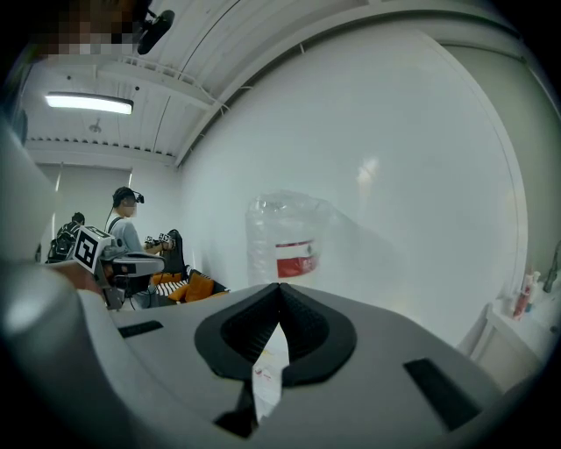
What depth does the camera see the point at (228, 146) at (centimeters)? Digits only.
108.0
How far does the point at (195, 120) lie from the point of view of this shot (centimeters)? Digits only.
134.9
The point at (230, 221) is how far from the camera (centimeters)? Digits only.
101.4
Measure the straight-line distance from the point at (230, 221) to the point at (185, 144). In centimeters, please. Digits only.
171.5
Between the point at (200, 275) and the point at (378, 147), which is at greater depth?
point at (200, 275)
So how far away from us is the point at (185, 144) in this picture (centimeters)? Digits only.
160.3
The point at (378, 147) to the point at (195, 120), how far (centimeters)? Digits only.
212.5
